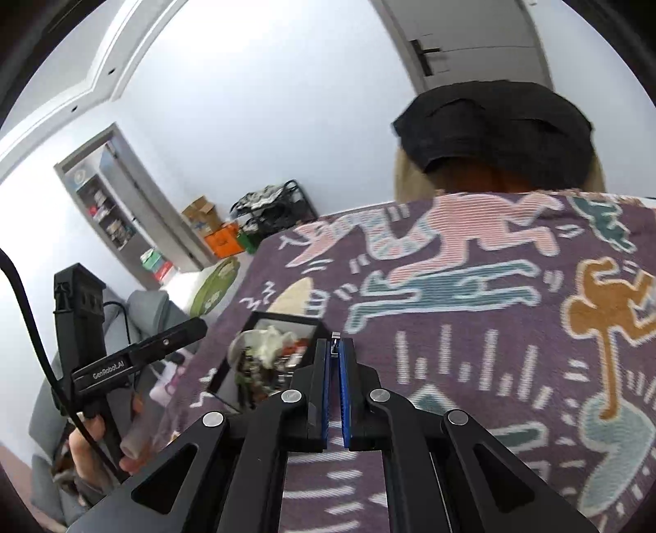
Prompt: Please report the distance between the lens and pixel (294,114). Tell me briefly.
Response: The depth is 1383 mm.

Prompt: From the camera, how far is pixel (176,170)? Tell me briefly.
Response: It's about 1943 mm away.

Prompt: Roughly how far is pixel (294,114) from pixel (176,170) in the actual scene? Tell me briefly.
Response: My estimate is 1384 mm.

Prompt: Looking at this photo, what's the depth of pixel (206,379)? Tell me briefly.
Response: Maybe 327 mm.

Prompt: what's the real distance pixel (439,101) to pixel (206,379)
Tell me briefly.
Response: The distance is about 694 mm.

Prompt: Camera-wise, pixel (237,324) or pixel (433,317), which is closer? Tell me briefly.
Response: Pixel (433,317) is closer to the camera.

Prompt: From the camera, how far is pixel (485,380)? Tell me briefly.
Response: Around 179 mm.

